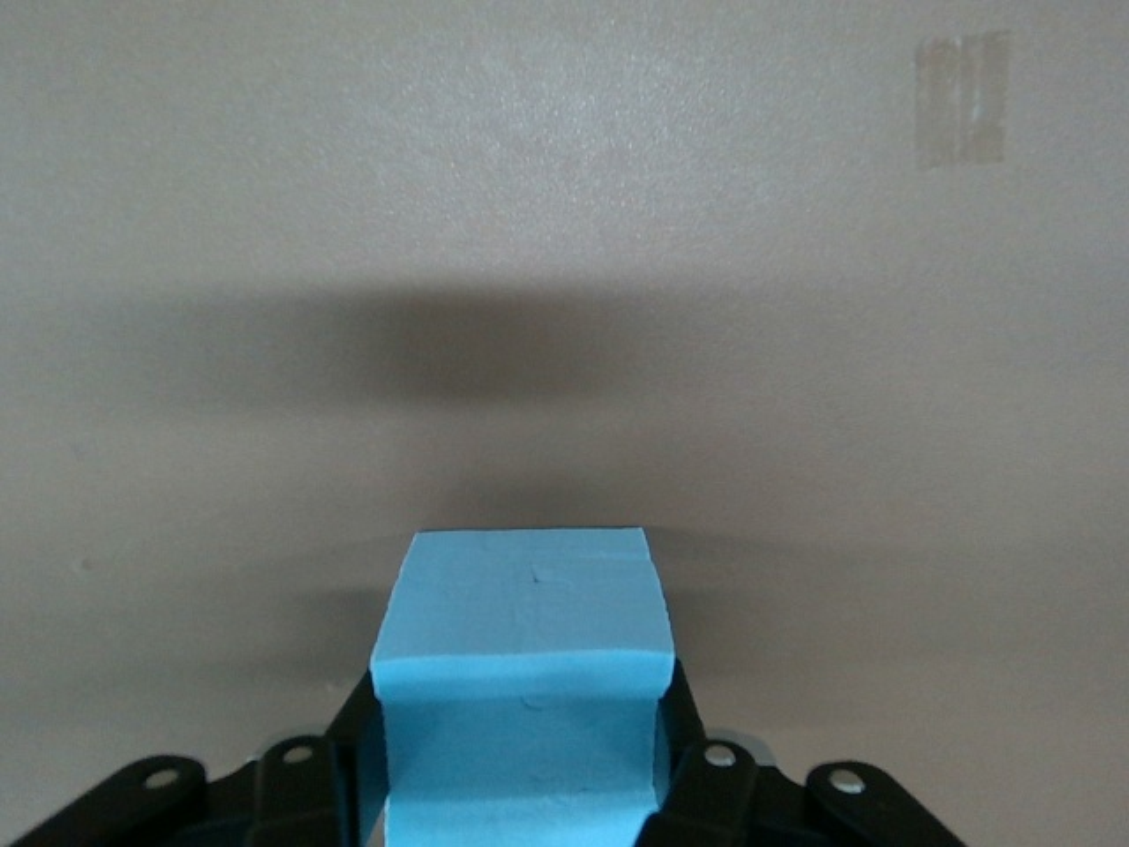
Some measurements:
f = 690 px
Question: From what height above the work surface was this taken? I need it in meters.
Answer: 0.163 m

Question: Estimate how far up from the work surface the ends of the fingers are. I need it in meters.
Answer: 0.021 m

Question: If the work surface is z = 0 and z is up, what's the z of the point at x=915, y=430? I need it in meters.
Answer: 0.000 m

